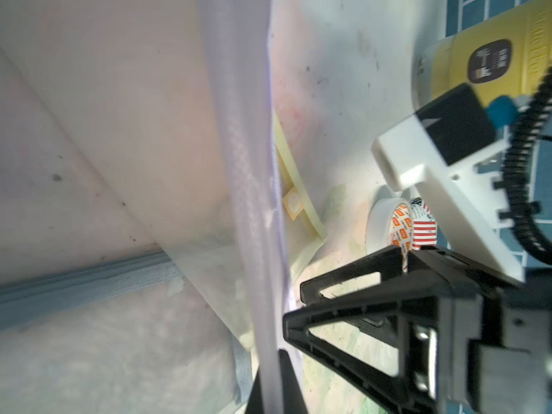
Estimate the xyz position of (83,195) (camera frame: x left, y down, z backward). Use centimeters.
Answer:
(8.6, -0.5, -10.4)

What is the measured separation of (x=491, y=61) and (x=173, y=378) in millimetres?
429

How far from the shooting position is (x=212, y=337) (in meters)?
0.15

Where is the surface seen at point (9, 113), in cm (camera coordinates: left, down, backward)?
(10.0, -3.3, -8.9)

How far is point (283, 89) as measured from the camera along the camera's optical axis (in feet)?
0.59

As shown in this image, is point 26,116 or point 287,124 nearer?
point 26,116

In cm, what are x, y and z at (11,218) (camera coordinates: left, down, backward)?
(10.3, 0.4, -9.1)

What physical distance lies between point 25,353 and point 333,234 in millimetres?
220

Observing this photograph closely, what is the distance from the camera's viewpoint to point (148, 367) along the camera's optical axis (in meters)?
0.13

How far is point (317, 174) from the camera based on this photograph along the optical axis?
0.21m

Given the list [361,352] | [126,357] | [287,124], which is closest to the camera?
[126,357]

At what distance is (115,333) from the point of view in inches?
4.53

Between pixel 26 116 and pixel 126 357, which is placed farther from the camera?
pixel 126 357

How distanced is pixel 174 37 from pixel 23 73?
65mm

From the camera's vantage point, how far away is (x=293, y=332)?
0.429ft

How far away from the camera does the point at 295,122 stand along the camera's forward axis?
0.19m

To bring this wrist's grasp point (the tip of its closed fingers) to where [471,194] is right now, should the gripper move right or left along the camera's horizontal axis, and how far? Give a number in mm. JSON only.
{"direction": "right", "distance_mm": 108}

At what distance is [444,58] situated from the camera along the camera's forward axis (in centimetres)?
31.0

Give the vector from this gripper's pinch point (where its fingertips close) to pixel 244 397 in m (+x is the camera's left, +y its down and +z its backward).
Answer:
(0.025, 0.082, -0.079)

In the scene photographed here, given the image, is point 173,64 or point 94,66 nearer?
point 94,66

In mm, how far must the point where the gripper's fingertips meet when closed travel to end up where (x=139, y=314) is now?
79

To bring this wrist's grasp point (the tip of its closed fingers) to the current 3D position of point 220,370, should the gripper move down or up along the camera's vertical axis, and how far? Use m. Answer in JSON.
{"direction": "down", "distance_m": 0.052}

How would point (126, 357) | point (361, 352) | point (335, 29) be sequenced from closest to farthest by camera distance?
point (126, 357) < point (335, 29) < point (361, 352)

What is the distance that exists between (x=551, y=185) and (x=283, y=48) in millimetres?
537

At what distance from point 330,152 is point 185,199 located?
0.476 feet

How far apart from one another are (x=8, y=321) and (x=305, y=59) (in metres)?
0.23

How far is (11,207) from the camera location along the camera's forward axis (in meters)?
0.09
